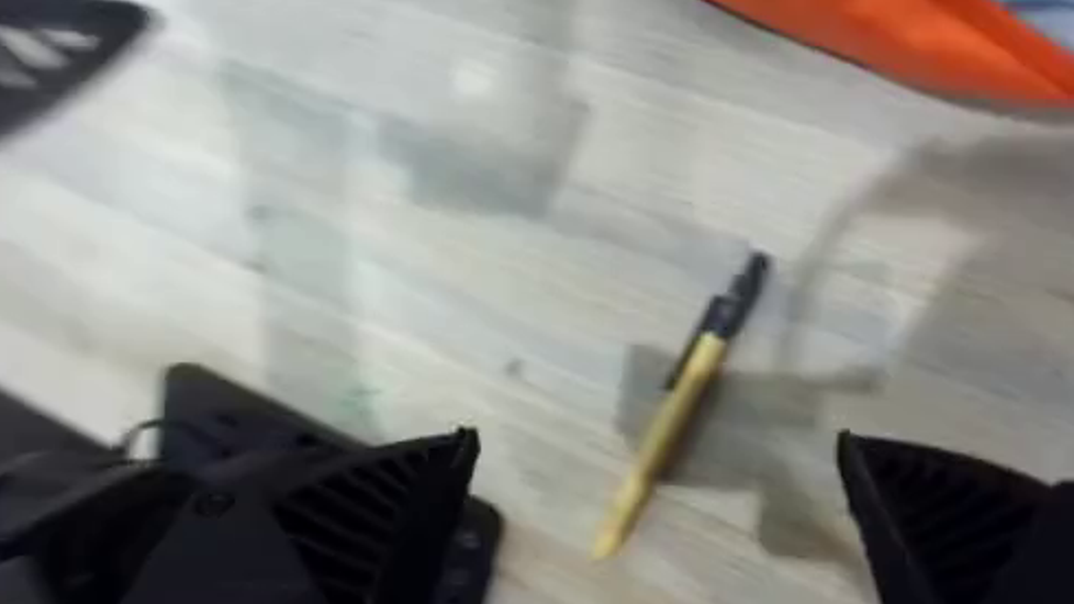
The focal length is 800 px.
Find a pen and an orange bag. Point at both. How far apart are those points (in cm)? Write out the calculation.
Pen: pixel (730, 308), depth ≈ 30.4 cm
Orange bag: pixel (949, 45), depth ≈ 20.0 cm
Offset across the image ≈ 7.2 cm
Depth offset = 30.4 − 20.0 = 10.4 cm
Total distance = √(offset across the image² + depth offset²) = √(7.2² + 10.4²) = 12.6 cm
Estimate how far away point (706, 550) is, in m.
0.335
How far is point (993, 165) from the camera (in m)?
0.271
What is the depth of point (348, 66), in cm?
35.4
